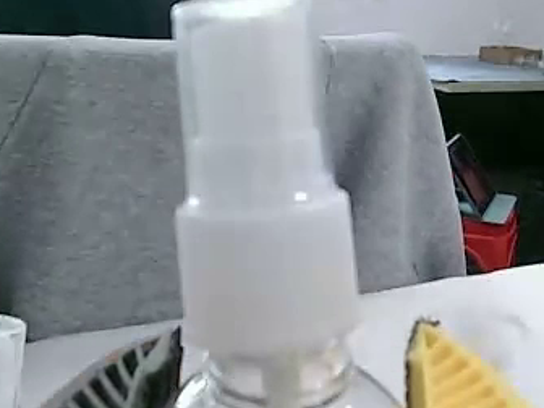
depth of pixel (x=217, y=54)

8.9 cm

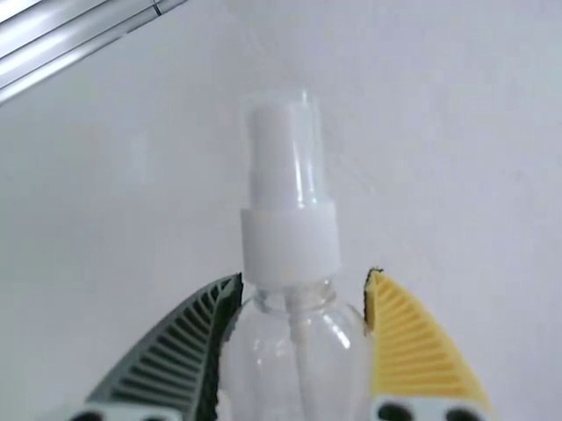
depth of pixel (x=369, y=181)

26.6 cm

